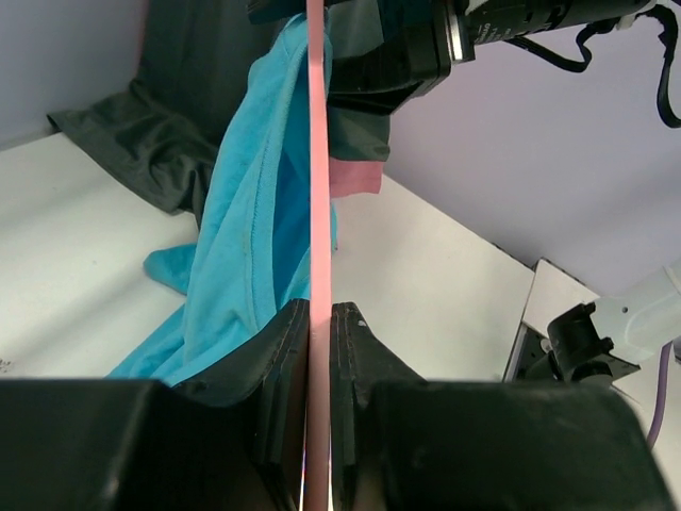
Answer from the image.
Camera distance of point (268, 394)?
Around 70 mm

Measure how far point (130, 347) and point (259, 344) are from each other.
Around 384 mm

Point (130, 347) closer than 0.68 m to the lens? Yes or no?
Yes

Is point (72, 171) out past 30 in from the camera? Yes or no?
No

